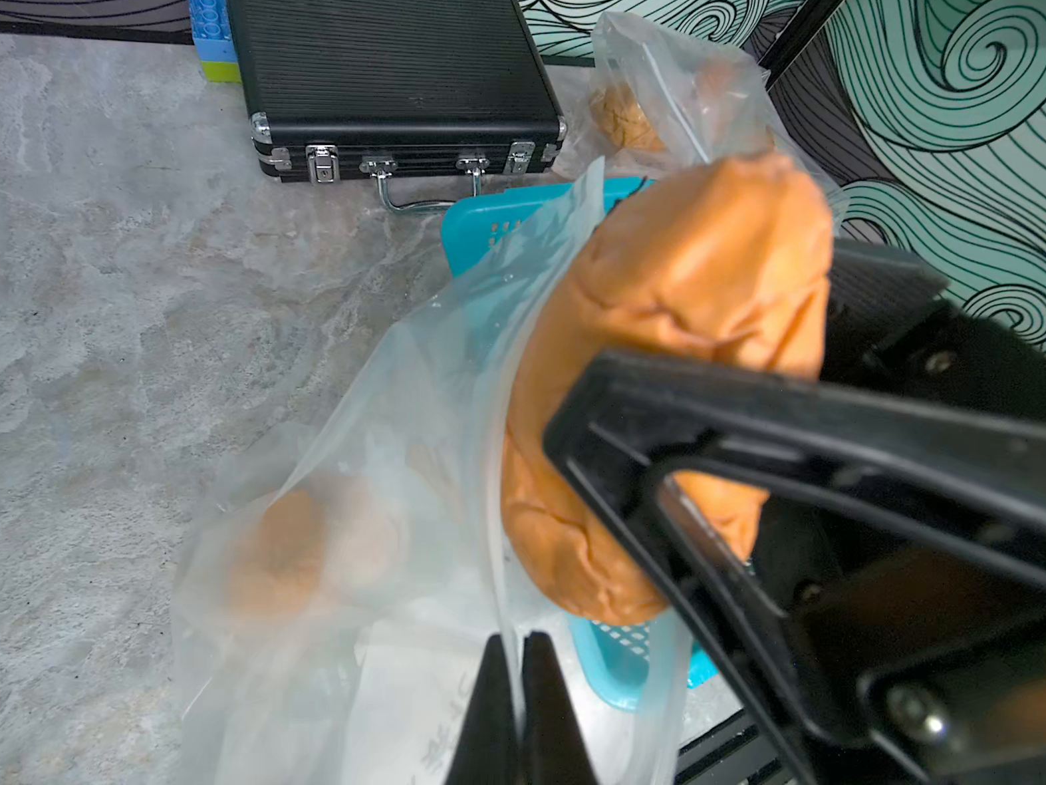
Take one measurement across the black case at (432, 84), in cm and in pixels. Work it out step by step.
Actual size ≈ 29.1 cm
Edges: (243, 84), (550, 84)
Apparent size = 550 - 243 = 307 px
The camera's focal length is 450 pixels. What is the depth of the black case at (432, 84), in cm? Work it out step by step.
Depth = focal length · actual size / apparent size = 450 · 29.1 / 307 = 42.7 cm
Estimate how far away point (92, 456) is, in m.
0.318
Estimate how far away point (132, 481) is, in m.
0.321
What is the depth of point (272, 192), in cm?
41.7
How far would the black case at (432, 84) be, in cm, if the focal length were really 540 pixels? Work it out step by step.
Depth = focal length · actual size / apparent size = 540 · 29.1 / 307 = 51.2 cm
